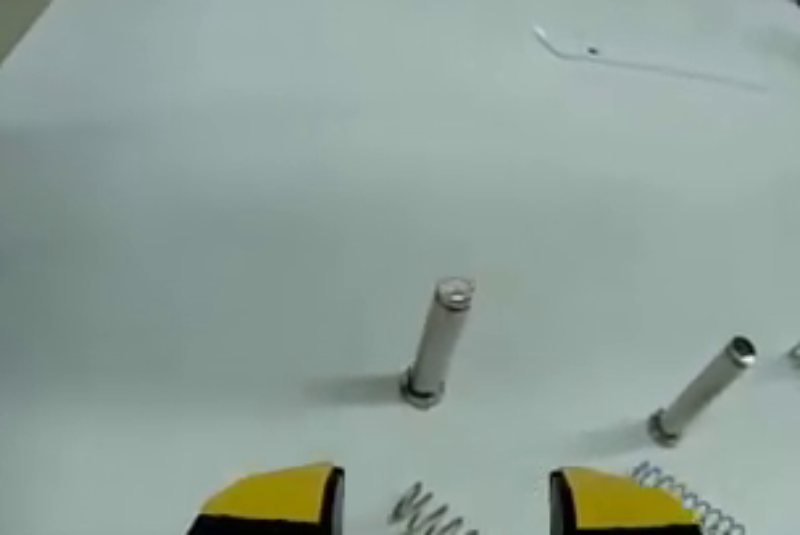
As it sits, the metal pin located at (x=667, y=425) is 6 cm tall.
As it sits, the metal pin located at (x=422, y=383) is 6 cm tall.
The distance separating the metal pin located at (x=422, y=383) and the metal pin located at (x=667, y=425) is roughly 10 cm.
